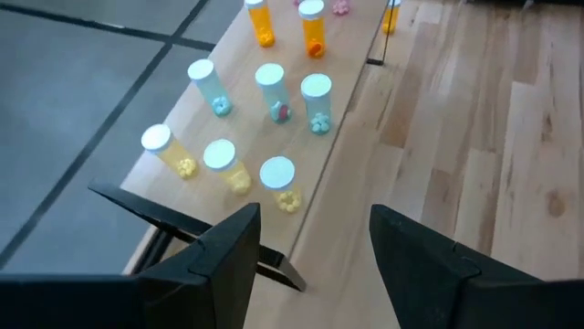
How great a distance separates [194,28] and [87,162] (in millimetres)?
1111

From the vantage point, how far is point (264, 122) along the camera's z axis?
322mm

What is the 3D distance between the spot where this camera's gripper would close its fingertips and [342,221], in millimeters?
310

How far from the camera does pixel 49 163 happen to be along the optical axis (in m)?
1.67

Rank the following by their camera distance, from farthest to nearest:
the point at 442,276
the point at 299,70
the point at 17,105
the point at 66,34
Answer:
1. the point at 66,34
2. the point at 17,105
3. the point at 299,70
4. the point at 442,276

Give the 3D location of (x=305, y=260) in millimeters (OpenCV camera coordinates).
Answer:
(15, 124, 394)

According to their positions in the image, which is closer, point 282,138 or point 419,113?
point 282,138

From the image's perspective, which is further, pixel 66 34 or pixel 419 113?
pixel 66 34

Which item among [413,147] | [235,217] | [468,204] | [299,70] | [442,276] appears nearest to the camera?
[442,276]

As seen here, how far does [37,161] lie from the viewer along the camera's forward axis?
1687 mm

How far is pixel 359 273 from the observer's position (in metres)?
0.38

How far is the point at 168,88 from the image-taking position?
1808 mm

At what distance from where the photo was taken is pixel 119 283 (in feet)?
0.11

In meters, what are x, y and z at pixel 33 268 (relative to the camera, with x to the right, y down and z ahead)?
(-1.239, 0.481, 1.391)

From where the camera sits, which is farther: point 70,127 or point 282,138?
point 70,127

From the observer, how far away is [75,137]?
1.73 meters

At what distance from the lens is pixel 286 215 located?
270mm

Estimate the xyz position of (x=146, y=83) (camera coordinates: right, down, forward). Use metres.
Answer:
(-0.928, -0.524, 1.850)

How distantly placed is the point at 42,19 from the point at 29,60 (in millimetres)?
480

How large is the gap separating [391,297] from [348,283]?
307mm

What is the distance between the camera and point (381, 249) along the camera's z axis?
0.10 metres

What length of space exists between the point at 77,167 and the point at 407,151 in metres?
1.81

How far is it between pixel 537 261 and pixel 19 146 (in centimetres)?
241.0

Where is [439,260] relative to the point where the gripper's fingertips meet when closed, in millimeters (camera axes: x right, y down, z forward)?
(23, 2, -44)

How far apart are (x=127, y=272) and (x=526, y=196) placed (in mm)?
550

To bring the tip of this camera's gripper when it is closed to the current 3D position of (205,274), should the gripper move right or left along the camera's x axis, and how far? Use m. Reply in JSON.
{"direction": "left", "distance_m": 0.028}

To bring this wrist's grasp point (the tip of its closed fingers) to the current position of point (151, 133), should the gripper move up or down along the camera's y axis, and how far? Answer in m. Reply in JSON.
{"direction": "up", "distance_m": 0.048}
